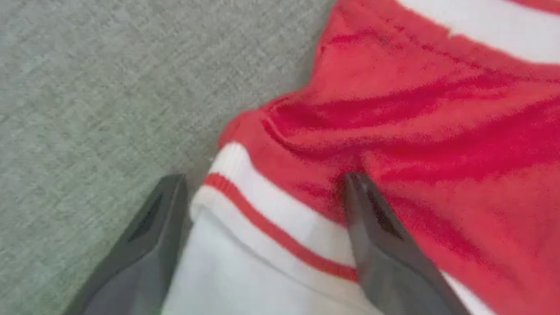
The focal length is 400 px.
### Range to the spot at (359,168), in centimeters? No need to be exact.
10 centimeters

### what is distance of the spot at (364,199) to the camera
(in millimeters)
93 millimeters

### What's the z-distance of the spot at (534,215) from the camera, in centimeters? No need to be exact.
11 centimeters

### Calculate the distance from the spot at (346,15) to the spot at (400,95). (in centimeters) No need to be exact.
2 centimeters

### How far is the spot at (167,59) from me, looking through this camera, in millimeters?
88 millimeters

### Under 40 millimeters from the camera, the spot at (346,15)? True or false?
false

